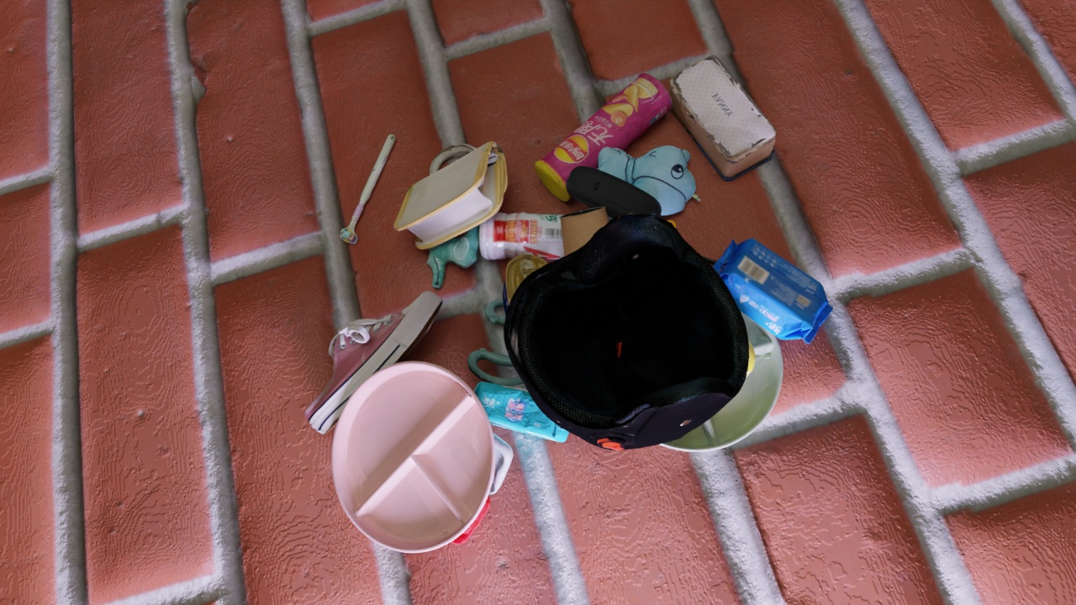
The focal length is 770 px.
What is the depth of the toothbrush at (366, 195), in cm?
116.9
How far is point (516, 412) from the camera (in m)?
0.949
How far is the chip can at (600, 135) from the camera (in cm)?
111.3
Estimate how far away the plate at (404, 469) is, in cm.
94.7
